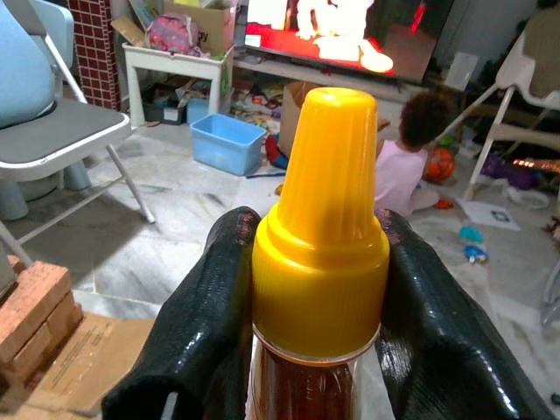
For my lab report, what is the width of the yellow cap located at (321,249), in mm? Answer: Around 25mm, I'd say.
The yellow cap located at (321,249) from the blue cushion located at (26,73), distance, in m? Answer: It comes to 1.09m.
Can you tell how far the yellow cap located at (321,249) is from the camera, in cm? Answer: Roughly 7cm.
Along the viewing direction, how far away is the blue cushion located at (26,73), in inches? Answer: Its depth is about 35in.
